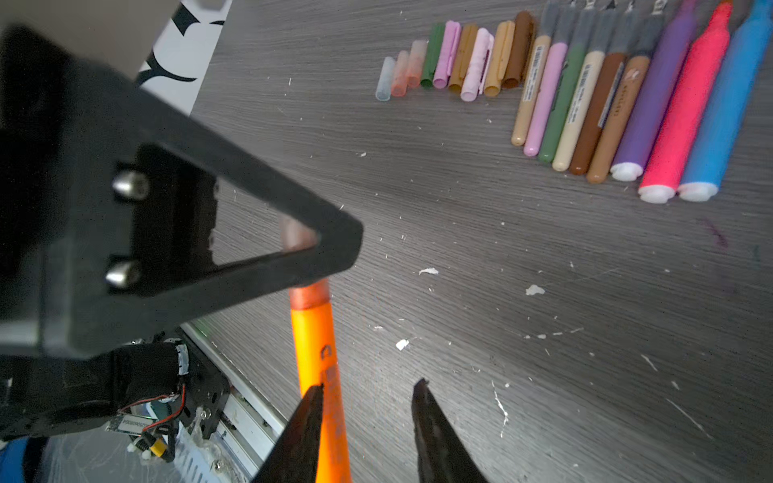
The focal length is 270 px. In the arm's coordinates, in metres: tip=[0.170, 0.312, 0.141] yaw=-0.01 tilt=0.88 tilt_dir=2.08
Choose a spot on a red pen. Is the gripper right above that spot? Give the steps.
Red pen: pixel (680, 126)
Where the gripper would land: (459, 357)
Gap right in the picture ≈ 0.140 m
Gap up in the picture ≈ 0.124 m
Picture right, in the arm's axes = (cos(yaw), sin(yaw)) = (cos(-0.01), sin(-0.01)) = (1.000, -0.010)
Picture up, in the arm's axes = (-sin(yaw), cos(yaw)) = (0.010, 1.000)
Move = gap right × picture right + gap up × picture up = 0.140 × (1.000, -0.010) + 0.124 × (0.010, 1.000) = (0.141, 0.123) m
New position = tip + move = (0.170, 0.312) + (0.141, 0.123) = (0.311, 0.435) m
Distance to move = √(0.141² + 0.123²) = 0.187 m
Lined up (within 0.02 m)? 0.187 ≥ 0.02, so no
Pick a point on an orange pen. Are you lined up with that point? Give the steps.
Orange pen: pixel (315, 353)
Where the gripper would land: (459, 357)
Gap right in the picture ≈ -0.012 m
Gap up in the picture ≈ 0.015 m
Picture right, in the arm's axes = (cos(yaw), sin(yaw)) = (cos(-0.01), sin(-0.01)) = (1.000, -0.010)
Picture up, in the arm's axes = (-sin(yaw), cos(yaw)) = (0.010, 1.000)
Move = gap right × picture right + gap up × picture up = -0.012 × (1.000, -0.010) + 0.015 × (0.010, 1.000) = (-0.012, 0.015) m
New position = tip + move = (0.170, 0.312) + (-0.012, 0.015) = (0.158, 0.327) m
Distance to move = √((-0.012)² + 0.015²) = 0.019 m
Lined up (within 0.02 m)? 0.019 < 0.02, so yes
